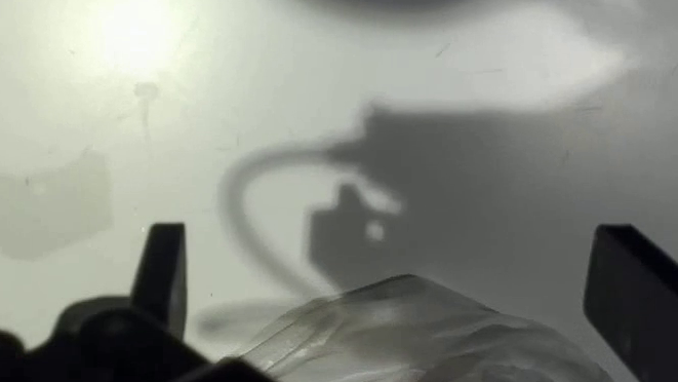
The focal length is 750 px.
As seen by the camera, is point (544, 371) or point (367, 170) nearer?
point (544, 371)

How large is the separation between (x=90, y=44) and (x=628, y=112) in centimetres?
31.4

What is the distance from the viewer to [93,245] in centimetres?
43.9

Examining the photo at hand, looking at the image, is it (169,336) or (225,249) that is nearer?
(169,336)

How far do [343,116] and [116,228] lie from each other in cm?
15.0

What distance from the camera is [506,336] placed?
409 millimetres

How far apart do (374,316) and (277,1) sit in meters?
0.186

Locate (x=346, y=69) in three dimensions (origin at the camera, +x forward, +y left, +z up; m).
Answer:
(0.436, -0.004, 0.071)

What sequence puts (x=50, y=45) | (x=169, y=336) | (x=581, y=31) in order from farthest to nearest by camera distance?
(x=581, y=31) > (x=50, y=45) > (x=169, y=336)

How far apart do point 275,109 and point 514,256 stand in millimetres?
166

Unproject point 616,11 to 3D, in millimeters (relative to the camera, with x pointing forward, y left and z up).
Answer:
(446, -157, 103)

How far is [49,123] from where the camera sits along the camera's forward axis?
1.393ft

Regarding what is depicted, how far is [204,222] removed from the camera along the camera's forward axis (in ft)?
1.452

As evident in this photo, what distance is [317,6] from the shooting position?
0.429 meters

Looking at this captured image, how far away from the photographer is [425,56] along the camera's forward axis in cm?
44.0

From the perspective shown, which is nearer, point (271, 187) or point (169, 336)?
point (169, 336)

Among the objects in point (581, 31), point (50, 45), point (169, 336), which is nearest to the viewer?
point (169, 336)

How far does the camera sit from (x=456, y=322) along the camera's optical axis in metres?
0.417

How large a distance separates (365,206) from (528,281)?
0.107 meters

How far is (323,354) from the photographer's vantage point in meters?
0.410

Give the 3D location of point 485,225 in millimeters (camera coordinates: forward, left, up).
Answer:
(459, -85, -20)

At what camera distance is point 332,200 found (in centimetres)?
44.8

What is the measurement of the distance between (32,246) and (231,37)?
173mm
